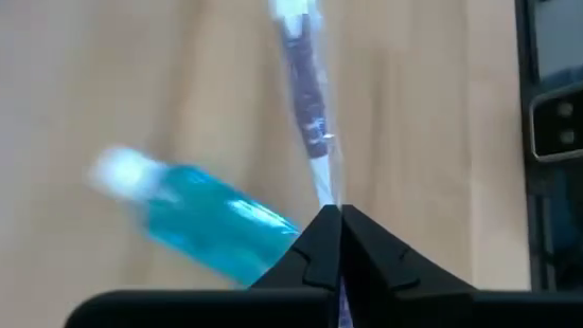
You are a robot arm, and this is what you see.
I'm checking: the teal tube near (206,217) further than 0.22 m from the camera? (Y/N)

N

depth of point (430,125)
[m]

0.214

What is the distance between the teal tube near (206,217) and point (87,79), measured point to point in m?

0.092

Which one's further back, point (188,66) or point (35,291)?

point (188,66)

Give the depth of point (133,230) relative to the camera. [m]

0.163

